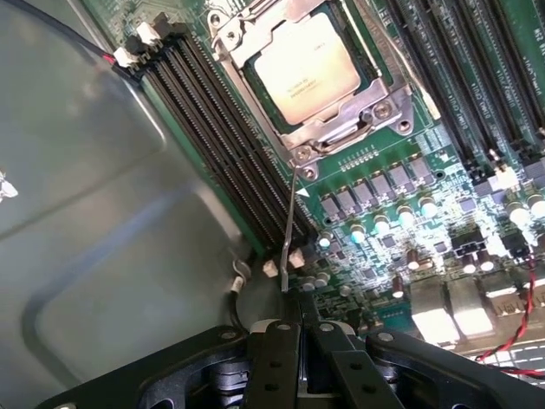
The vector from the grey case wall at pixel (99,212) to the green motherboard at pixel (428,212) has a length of 16 cm.
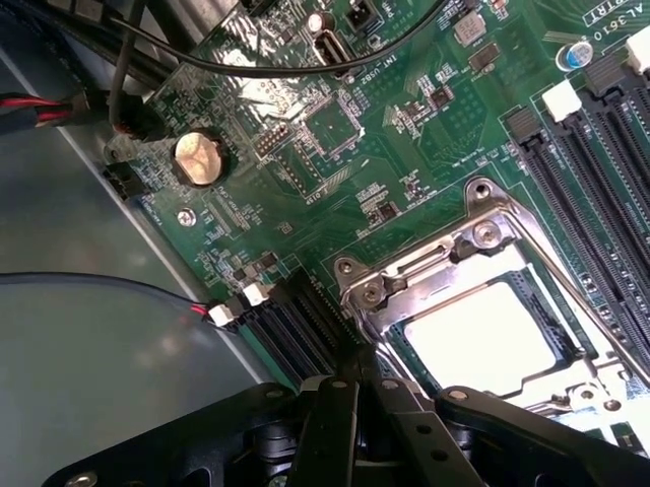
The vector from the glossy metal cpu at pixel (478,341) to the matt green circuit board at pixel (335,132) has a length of 9 cm.
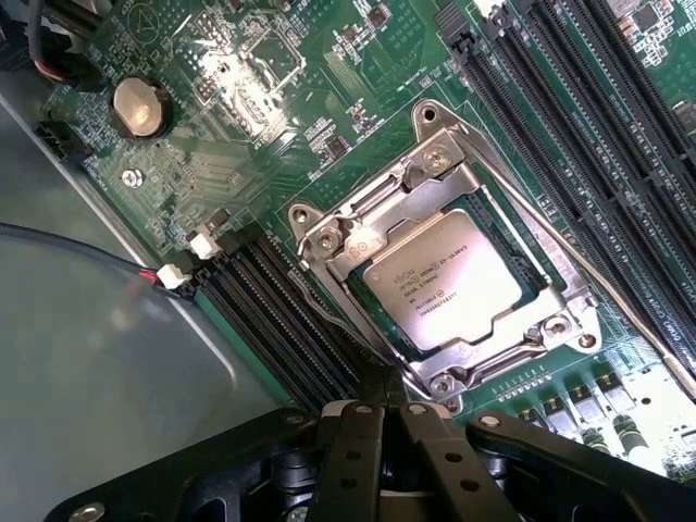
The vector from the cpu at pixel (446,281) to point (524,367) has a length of 5 cm.
